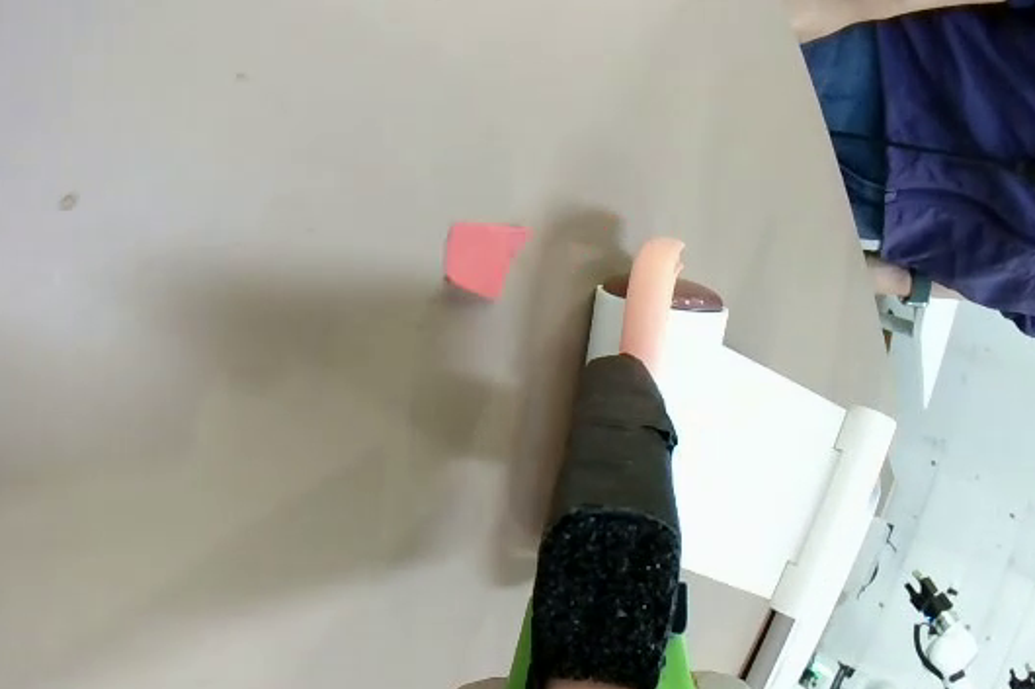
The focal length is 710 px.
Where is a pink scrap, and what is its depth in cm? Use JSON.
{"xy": [485, 256], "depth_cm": 18.7}
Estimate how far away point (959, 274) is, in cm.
57.2
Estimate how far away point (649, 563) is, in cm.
9.7
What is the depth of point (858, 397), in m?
0.69
